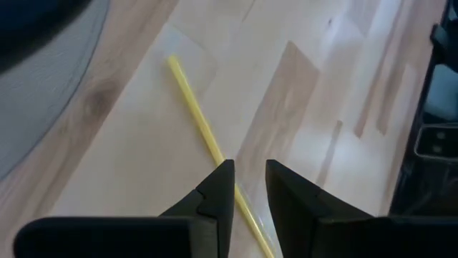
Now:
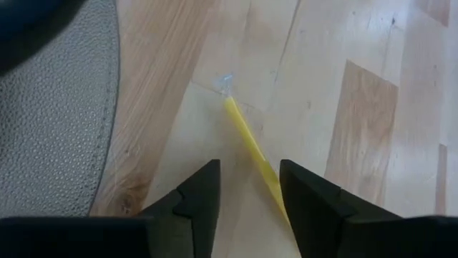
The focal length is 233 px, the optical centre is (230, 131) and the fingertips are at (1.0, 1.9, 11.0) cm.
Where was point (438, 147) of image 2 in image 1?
[336, 122]
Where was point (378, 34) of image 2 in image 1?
[317, 26]
